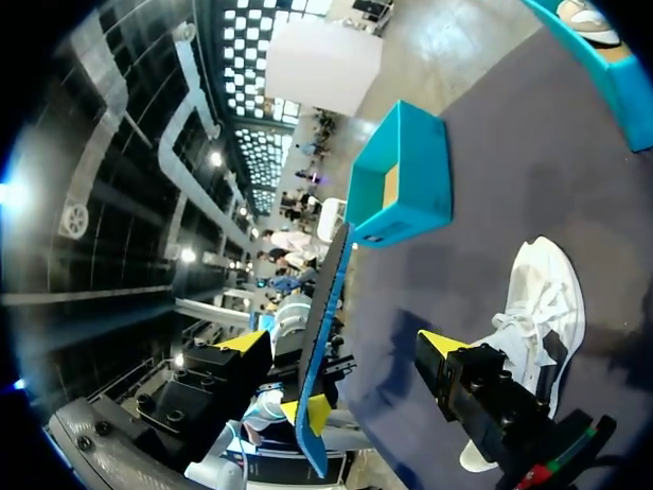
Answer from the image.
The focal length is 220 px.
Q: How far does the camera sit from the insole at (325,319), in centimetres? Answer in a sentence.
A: From the viewpoint of this photo, the insole at (325,319) is 10.6 centimetres away.
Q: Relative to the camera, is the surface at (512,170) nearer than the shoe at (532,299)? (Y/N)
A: N.
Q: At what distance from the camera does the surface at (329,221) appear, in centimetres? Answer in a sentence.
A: The surface at (329,221) appears at a camera distance of 222.1 centimetres.
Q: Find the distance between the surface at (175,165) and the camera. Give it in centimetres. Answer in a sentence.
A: Relative to the camera, the surface at (175,165) sits at a depth of 453.7 centimetres.
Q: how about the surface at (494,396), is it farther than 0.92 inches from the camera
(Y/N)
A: Y.
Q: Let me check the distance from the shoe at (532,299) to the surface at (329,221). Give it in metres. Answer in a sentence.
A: The surface at (329,221) lies at a distance from the shoe at (532,299) of about 2.105 metres.
